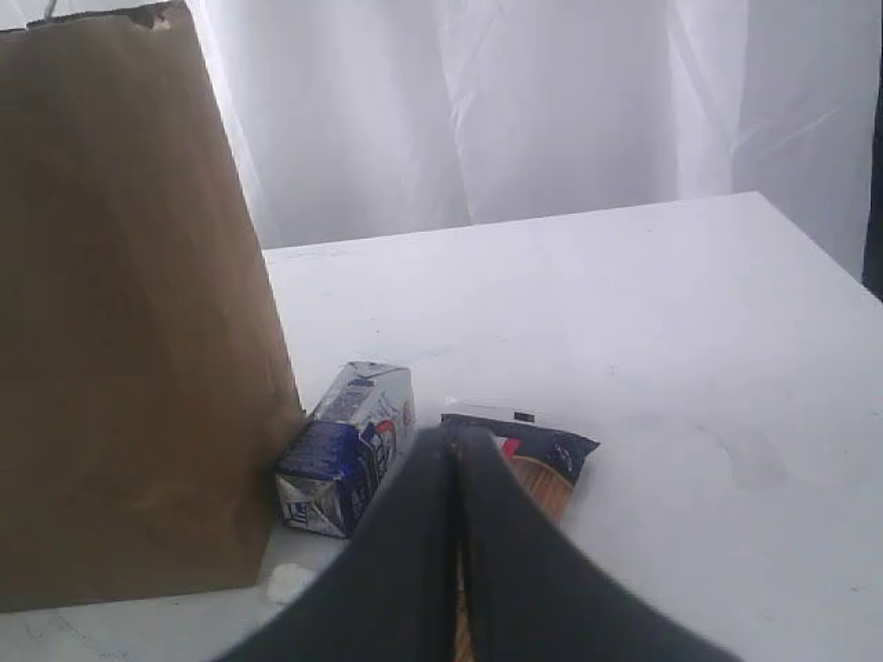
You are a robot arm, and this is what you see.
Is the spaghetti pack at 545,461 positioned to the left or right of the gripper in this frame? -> right
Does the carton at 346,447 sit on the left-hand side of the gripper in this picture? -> yes
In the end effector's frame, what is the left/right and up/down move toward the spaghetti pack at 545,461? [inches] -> 2.2 inches right and 5.2 inches down
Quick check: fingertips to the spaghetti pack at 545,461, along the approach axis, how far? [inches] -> about 8.2 inches
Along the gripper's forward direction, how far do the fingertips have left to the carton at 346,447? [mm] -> about 207 millimeters
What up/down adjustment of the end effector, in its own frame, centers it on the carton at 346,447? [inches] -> 4.8 inches down
